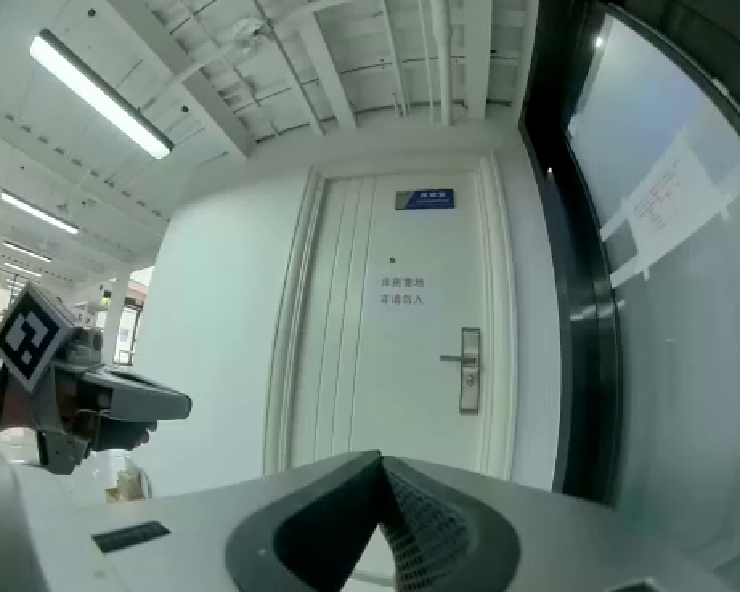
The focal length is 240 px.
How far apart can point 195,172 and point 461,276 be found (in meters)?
2.384

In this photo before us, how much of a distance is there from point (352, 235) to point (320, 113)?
3.732 ft

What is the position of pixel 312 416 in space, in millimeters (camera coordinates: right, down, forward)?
(-253, 503, 934)

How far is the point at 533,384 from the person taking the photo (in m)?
0.767

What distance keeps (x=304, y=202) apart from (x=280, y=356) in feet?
2.758

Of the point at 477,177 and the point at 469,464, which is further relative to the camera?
the point at 477,177

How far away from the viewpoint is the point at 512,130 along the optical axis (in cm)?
129.7

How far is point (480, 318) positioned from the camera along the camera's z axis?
0.942 metres

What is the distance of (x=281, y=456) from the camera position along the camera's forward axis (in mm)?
865

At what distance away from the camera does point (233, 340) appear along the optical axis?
43.73 inches

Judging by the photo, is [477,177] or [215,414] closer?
[215,414]

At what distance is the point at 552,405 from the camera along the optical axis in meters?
0.719

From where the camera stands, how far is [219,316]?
118.6 centimetres

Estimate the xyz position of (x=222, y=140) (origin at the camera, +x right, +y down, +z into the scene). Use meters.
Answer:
(-1.106, -1.197, 1.569)

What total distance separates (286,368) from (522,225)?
4.183 feet

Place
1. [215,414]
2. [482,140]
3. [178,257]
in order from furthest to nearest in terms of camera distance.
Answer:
1. [178,257]
2. [482,140]
3. [215,414]

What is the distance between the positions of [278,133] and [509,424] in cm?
237.1

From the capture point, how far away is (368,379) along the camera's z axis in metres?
0.945

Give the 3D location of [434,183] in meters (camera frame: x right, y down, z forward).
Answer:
(0.337, -0.617, 1.255)

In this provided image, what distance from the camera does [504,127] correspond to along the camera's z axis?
1.318 metres

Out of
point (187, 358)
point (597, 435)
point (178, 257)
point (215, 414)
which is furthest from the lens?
point (178, 257)

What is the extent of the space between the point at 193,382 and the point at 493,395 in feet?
4.730

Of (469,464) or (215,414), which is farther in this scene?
(215,414)
